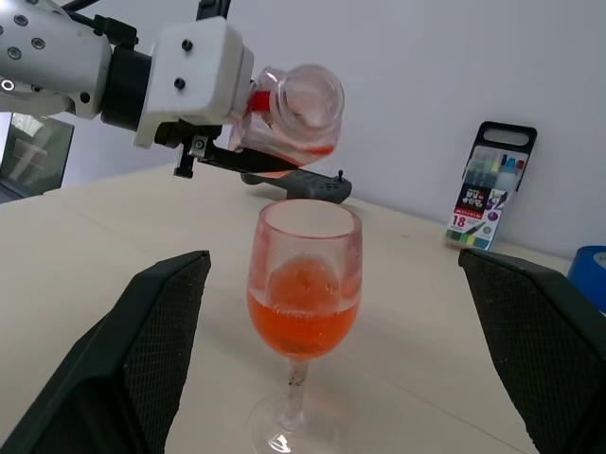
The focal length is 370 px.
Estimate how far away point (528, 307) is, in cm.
7.4
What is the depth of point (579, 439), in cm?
6.4
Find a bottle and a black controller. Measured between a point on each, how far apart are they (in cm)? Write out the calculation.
Bottle: pixel (291, 122), depth ≈ 20.8 cm
Black controller: pixel (301, 183), depth ≈ 64.4 cm
Gap across the image ≈ 1.9 cm
Depth gap = 64.4 - 20.8 = 43.6 cm
Straight-line distance = sqrt(gap across the image^2 + depth gap^2) = sqrt(1.9^2 + 43.6^2) = 43.6 cm
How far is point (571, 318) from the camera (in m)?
0.07
